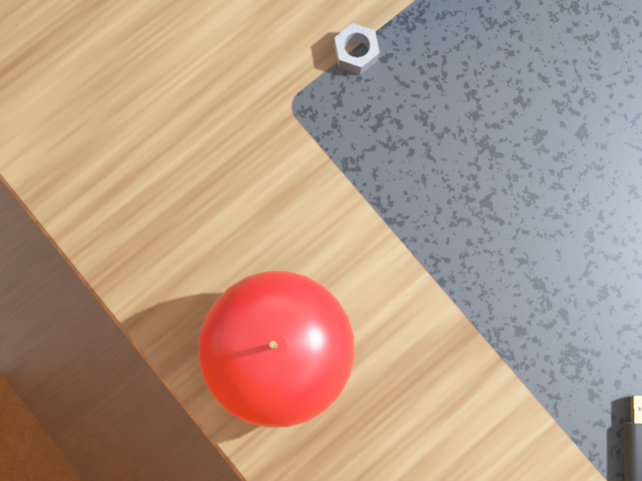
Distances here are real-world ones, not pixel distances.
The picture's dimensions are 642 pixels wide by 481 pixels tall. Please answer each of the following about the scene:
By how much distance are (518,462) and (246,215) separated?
0.166 meters

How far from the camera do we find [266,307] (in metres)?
0.324

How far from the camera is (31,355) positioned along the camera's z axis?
3.345ft

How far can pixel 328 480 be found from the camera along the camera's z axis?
14.53 inches

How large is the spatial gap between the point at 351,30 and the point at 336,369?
163 mm

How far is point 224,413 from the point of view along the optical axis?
1.225ft

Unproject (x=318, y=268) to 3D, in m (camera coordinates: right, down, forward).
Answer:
(-0.001, 0.013, 0.385)

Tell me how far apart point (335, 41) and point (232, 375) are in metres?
0.167

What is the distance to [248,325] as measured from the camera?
1.056ft

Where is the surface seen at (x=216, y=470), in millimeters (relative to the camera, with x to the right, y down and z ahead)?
(-126, 276, 1000)

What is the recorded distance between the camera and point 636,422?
366 mm

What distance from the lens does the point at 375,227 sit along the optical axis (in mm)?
388

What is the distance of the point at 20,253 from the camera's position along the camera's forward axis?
104.0 cm

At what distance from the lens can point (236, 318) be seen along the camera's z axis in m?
0.325

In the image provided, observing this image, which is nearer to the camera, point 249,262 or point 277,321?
point 277,321

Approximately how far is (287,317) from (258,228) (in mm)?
76

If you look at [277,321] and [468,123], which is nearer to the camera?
[277,321]

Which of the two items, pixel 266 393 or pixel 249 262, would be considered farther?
pixel 249 262

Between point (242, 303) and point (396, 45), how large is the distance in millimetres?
156

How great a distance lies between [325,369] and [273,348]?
0.025 m

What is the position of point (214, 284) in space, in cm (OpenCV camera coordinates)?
(-4.9, 2.0, 38.3)
